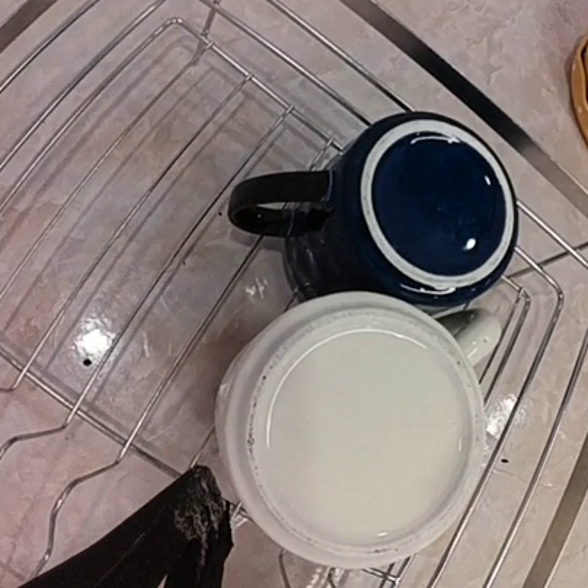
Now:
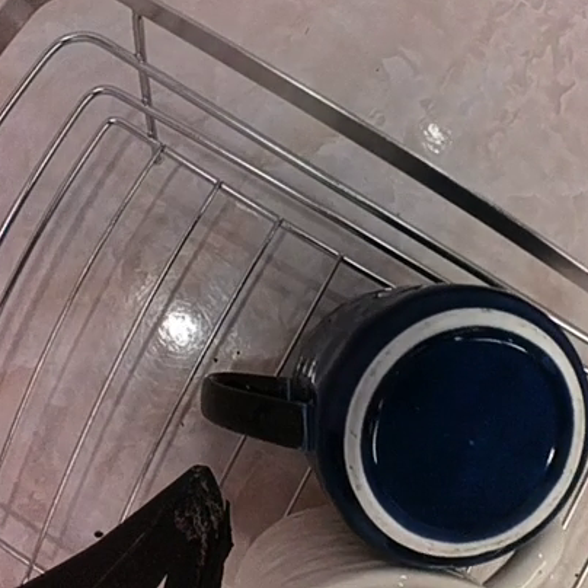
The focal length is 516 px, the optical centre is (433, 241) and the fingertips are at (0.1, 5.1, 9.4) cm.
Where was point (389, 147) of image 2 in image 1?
[400, 32]
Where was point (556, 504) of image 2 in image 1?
[496, 266]
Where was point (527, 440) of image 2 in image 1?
[476, 215]
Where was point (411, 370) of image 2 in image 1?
[399, 154]
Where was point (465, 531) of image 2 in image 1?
[435, 269]
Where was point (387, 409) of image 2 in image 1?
[385, 177]
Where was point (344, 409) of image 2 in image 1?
[359, 172]
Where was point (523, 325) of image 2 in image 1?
[470, 139]
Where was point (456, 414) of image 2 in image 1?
[428, 186]
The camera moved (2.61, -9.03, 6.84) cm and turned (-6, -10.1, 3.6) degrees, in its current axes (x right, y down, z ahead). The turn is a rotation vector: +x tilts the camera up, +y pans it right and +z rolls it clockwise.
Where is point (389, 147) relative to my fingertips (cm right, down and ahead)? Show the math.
In image 1: (400, 32)
Lens distortion: too large to triangulate
Depth by eye ~ 13.5 cm
Right of the camera = (x - centre x) * depth / focal length = (389 - 433) * 13.5 / 516 = -1.2 cm
Down from the camera = (y - centre y) * depth / focal length = (147 - 241) * 13.5 / 516 = -2.5 cm
From the fingertips = (right, down, depth) - fingertips = (-1.2, -2.5, 13.5) - (0.1, 5.1, 9.4) = (-1.3, -7.6, 4.1) cm
Would the fingertips close on that exact spot? no
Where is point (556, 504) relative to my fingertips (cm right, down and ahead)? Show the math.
In image 1: (496, 266)
Lens distortion: too large to triangulate
Depth by eye ~ 13.2 cm
Right of the camera ~ 3.5 cm
Down from the camera ~ 7.5 cm
From the fingertips = (right, down, depth) - fingertips = (3.5, 7.5, 13.2) - (0.1, 5.1, 9.4) = (3.4, 2.4, 3.8) cm
Would the fingertips close on that exact spot? no
